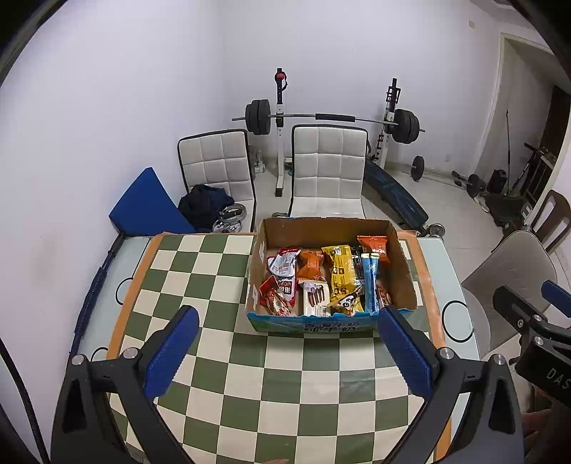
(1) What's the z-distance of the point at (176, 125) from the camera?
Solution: about 97.7 centimeters
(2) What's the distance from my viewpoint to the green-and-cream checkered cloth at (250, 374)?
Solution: about 40.3 centimeters
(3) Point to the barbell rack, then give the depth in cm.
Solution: (332, 117), 160.5 centimeters
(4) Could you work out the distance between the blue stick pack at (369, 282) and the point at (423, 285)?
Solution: about 20.9 centimeters
